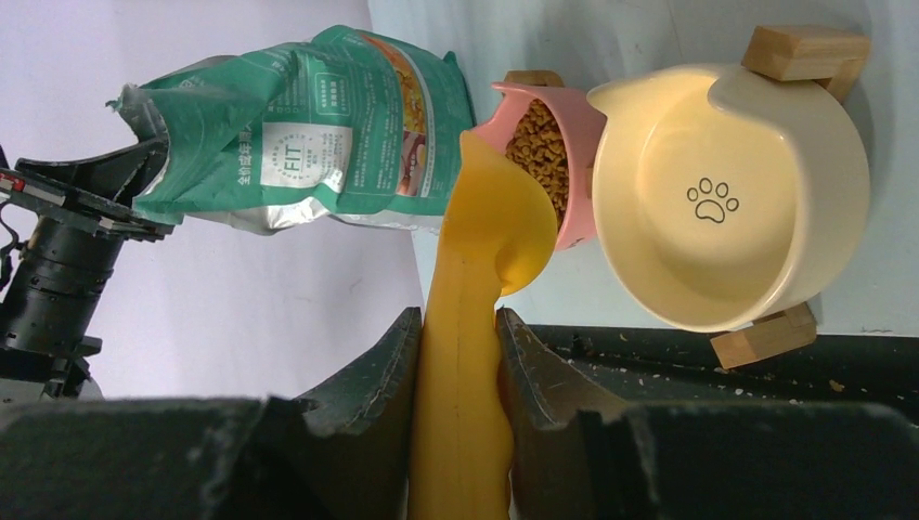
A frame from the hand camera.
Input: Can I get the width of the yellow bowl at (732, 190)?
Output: 12.8 cm
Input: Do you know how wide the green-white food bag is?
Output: 14.5 cm
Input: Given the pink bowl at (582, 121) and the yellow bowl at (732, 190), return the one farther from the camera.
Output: the pink bowl
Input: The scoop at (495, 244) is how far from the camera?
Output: 16.4 cm
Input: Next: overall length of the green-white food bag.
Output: 31.1 cm
